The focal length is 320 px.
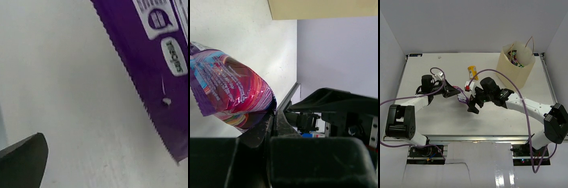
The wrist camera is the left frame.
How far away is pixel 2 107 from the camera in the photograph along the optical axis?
319mm

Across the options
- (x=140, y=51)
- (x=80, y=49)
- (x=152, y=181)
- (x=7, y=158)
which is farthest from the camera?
(x=80, y=49)

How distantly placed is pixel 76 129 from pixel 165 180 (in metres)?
0.09

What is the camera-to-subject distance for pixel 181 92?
14.6 centimetres

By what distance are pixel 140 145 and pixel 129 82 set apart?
2.28 inches

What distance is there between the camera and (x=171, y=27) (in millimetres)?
133

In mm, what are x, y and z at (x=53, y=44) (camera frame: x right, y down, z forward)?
(-37, -47, 313)

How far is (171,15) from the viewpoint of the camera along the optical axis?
131 millimetres

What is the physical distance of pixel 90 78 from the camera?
29.9cm

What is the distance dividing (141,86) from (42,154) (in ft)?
0.18

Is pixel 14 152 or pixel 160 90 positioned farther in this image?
pixel 160 90

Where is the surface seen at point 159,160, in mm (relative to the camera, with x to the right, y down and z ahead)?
(57, 58, 273)

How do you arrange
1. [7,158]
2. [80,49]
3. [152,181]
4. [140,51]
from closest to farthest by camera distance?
[7,158]
[140,51]
[152,181]
[80,49]

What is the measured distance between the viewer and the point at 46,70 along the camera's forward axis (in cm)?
31.1

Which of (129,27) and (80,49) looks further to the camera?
(80,49)

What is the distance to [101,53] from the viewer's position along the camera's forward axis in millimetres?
299

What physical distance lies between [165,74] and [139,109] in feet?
0.47

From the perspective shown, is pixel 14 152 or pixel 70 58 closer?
pixel 14 152

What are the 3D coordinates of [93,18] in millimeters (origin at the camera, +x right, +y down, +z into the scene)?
(1, -70, 305)

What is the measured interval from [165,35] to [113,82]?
15.9cm

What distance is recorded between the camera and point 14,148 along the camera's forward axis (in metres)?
0.13

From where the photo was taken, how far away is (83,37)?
0.30 m

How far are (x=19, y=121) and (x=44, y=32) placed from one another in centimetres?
8.8
